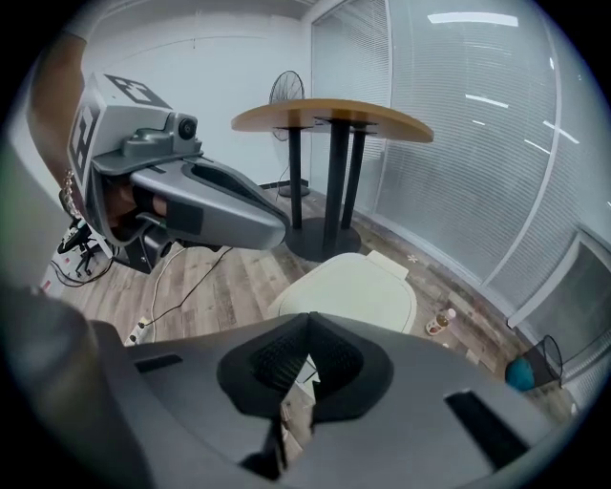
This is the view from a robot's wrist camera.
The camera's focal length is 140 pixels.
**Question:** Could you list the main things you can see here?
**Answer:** Two gripper devices, a round-topped table, a fan, a pale chair, a bottle, a wire-mesh bin, a power strip and window blinds.

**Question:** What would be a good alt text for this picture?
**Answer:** Fisheye view from a gripper in a room with glass partitions, with another handheld gripper at the left.

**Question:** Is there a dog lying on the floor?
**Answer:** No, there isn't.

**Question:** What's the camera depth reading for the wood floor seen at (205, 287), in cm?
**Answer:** 67.3

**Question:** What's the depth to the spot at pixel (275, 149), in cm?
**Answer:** 162.1

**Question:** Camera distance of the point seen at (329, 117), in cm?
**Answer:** 37.2

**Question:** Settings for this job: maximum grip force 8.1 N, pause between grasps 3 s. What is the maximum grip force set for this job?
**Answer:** 8.1 N

